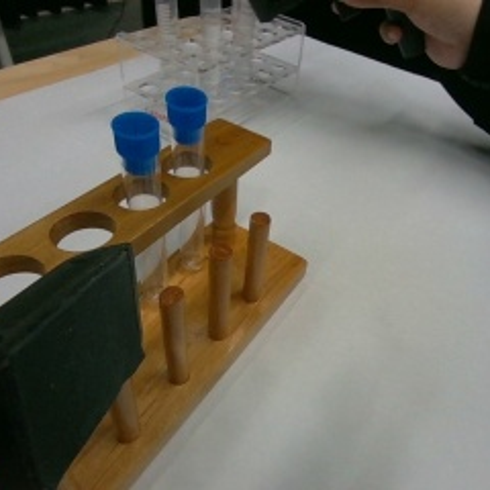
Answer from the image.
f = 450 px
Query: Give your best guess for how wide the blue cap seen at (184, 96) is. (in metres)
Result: 0.014 metres
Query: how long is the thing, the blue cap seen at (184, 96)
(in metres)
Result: Roughly 0.023 metres at its longest.
